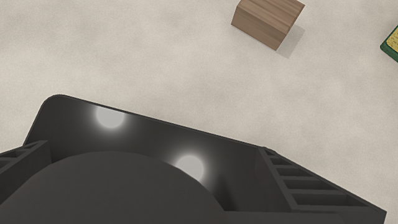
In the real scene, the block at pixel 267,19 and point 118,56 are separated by 10.3cm, point to point.
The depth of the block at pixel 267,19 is 18.5cm.
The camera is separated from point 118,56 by 19.2cm.
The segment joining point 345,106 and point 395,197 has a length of 6.5cm.
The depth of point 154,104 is 18.3cm.
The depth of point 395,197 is 17.8cm.
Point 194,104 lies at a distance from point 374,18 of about 16.4cm.
